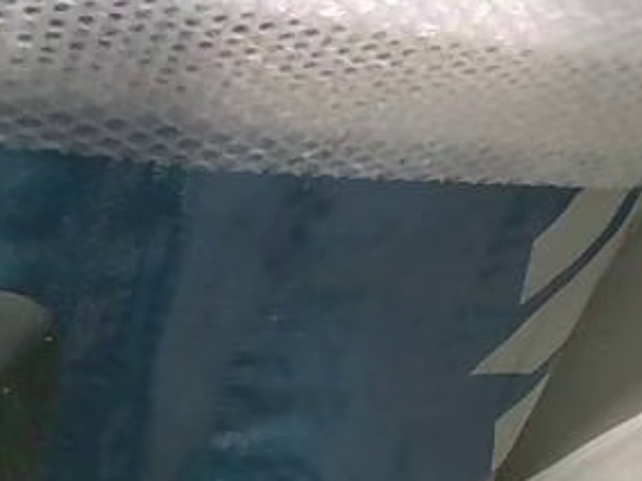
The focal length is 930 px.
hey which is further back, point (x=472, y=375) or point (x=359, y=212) point (x=472, y=375)
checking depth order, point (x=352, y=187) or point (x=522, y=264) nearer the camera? point (x=352, y=187)
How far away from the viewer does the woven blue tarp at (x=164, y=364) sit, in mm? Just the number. 368
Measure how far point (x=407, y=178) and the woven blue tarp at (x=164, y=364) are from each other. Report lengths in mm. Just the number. 122
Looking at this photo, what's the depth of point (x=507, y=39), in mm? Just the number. 316
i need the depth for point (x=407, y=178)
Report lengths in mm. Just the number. 351
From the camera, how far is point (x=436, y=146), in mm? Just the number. 343
